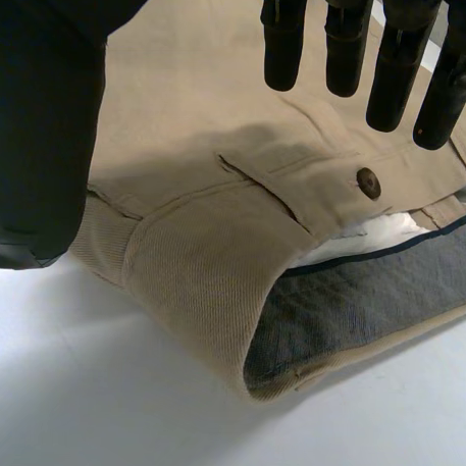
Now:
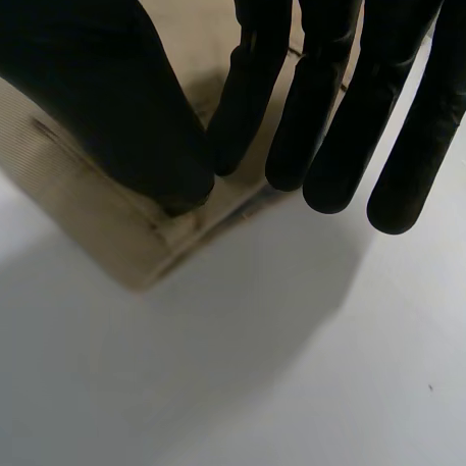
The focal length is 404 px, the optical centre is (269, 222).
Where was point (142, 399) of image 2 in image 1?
out of view
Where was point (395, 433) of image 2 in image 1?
out of view
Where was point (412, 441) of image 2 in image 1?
out of view
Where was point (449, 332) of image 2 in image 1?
out of view
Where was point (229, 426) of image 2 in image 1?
out of view
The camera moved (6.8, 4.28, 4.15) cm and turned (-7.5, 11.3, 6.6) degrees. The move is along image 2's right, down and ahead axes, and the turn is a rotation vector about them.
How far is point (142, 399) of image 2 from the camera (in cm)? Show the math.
Match in image 1: out of view, so can't triangulate
Depth: about 9.8 cm
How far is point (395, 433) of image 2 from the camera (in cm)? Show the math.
Match in image 1: out of view, so can't triangulate
Depth: about 12.5 cm
